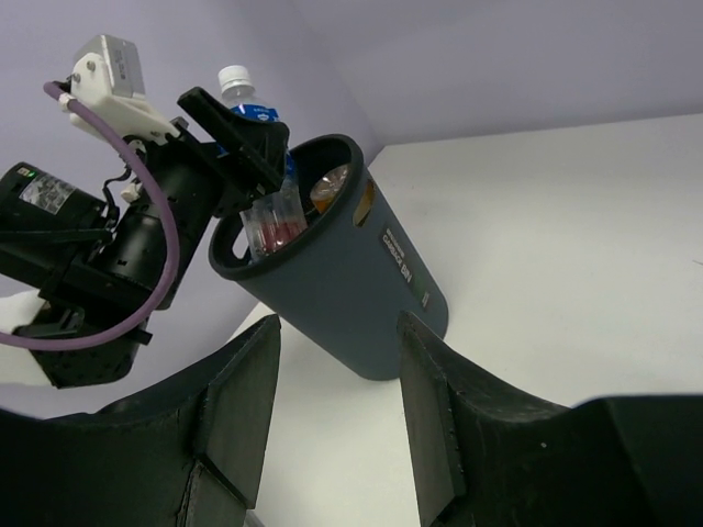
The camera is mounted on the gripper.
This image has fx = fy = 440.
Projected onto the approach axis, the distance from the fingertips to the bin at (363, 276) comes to 18.4 centimetres.
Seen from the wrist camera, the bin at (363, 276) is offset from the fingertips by 1.5 centimetres right.
